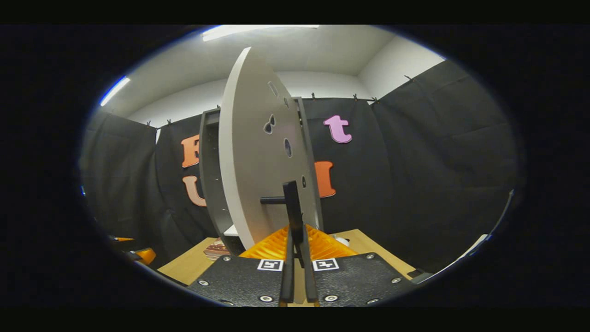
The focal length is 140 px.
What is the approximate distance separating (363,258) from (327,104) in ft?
3.872

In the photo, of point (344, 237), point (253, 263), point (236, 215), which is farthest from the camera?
point (344, 237)

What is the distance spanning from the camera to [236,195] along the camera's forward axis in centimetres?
11.1

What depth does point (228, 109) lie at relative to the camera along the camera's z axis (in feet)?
0.360

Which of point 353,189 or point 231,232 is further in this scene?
point 353,189

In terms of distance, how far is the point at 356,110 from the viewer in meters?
0.960

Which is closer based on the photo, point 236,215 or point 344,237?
point 236,215

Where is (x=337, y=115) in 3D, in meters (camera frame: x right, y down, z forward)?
(0.335, -0.553, 0.965)

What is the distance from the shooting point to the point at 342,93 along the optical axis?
3.479 ft

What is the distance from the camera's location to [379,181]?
3.182 feet

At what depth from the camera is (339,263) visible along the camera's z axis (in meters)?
0.064

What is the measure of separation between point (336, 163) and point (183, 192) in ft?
4.013

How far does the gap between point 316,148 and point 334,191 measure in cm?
37.3

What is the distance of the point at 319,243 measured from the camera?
4.09 inches

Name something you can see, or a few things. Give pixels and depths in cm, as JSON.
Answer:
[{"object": "dark handle", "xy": [292, 208], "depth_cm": 13.1}]

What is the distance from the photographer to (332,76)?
3.422 ft

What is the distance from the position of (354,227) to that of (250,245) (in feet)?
3.553

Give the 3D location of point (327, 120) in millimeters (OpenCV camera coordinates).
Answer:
(251, -496, 968)
